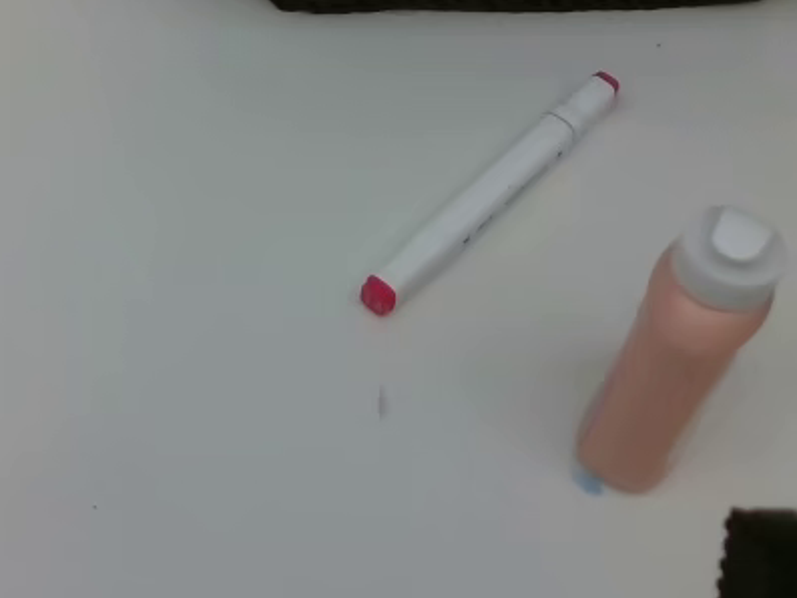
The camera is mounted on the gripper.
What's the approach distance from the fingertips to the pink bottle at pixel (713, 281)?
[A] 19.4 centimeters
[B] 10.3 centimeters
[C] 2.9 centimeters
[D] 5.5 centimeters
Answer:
A
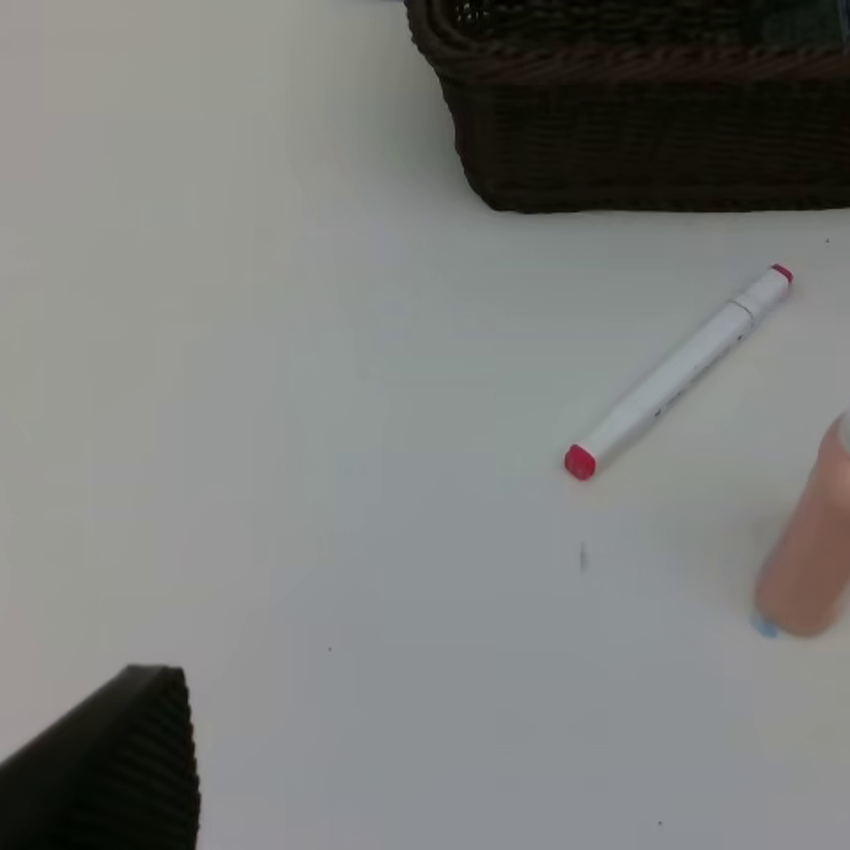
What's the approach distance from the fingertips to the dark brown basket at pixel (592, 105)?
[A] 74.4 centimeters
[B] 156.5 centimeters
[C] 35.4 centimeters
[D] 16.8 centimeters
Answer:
C
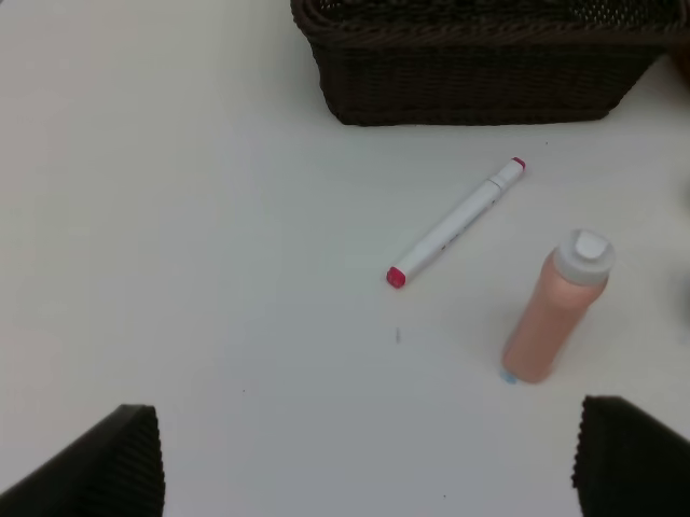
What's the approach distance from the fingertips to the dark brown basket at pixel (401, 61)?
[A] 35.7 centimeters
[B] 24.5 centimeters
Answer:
A
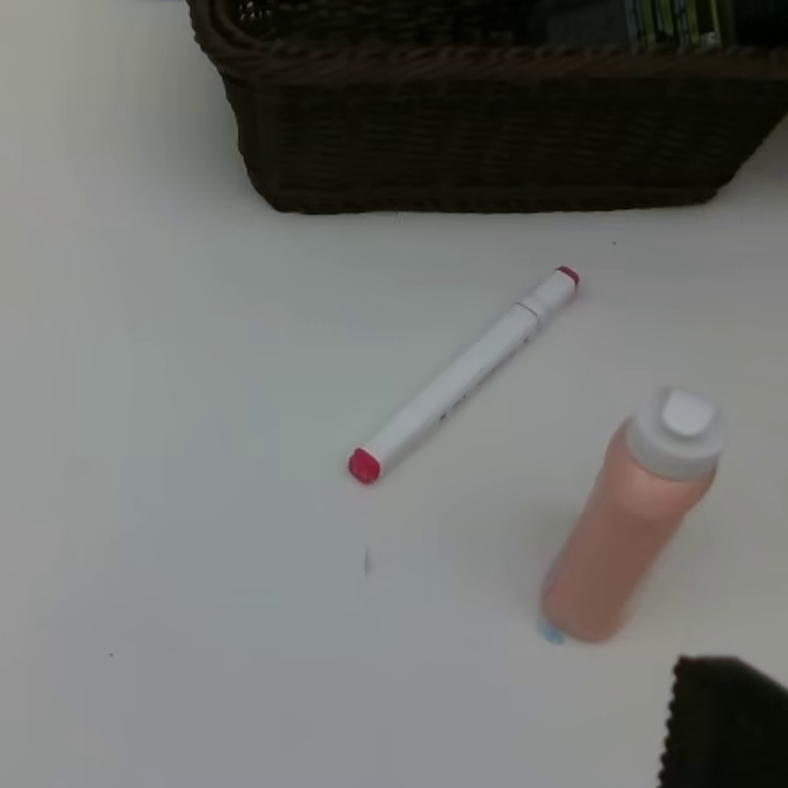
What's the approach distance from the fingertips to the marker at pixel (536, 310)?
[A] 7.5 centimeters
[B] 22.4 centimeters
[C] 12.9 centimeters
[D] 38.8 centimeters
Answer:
D
